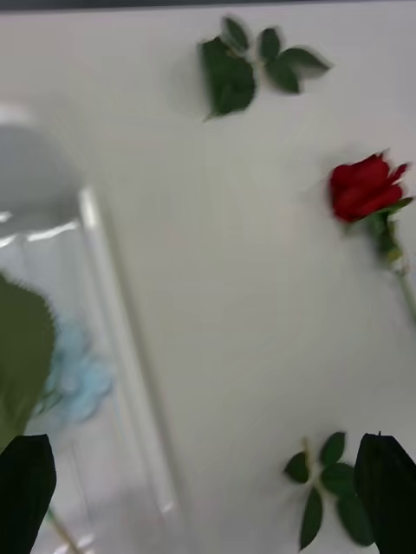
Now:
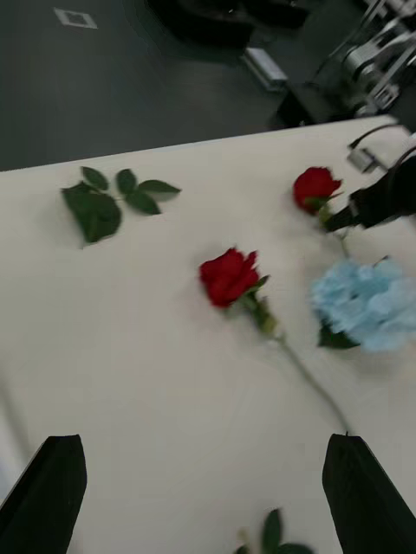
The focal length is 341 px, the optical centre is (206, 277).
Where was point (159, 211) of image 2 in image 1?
[301, 90]
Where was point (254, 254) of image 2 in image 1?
[404, 167]
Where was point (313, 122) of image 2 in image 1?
out of view
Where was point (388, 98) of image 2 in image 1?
out of view
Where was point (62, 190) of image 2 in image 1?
[198, 45]
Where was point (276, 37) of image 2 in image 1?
out of view
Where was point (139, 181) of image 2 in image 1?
[285, 46]
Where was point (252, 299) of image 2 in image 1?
[382, 221]
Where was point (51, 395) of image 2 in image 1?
[156, 269]
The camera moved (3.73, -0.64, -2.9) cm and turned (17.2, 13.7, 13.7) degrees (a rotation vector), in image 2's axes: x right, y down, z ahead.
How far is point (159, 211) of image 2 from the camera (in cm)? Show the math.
Same point in image 1: (301, 90)
Lens distortion: small
Corrected for the turn = (301, 90) rotated by (-17.2, -13.7, -13.7) degrees = (183, 204)
Parallax in x = 183 - 159 = 24 px
Pixels from centre = 183 - 206 = -23 px
Depth = (focal length · move right - pixels from centre · move ahead) / parallax = (341 · 3.73 - (-23) · (-2.9)) / 24 = (1271.93 - 66.7) / 24 = 1205.23 / 24 = 50.2 cm
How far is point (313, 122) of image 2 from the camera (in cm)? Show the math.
Same point in image 1: out of view, so can't triangulate
Depth ≈ 230.2 cm
